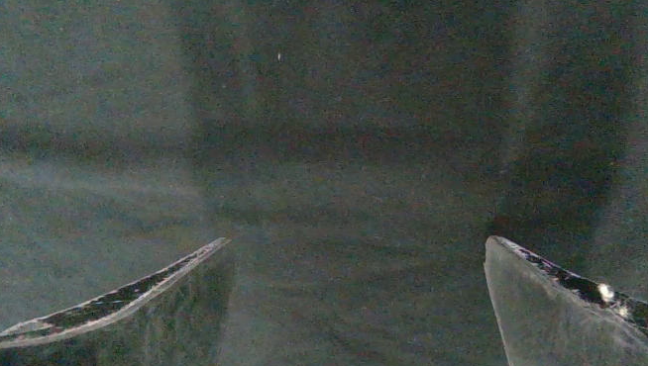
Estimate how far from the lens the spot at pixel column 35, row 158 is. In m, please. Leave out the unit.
0.225
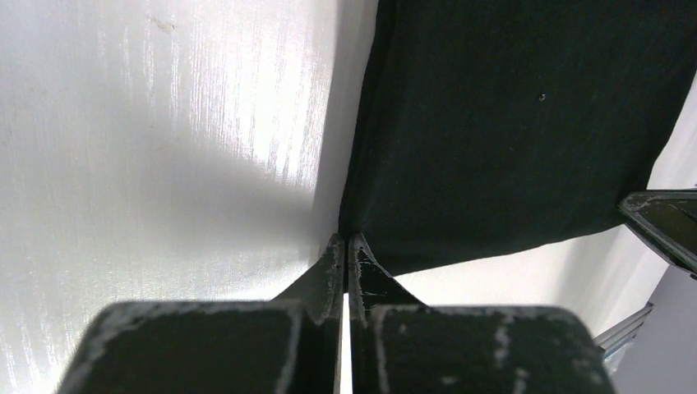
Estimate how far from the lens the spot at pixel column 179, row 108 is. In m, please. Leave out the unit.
0.100
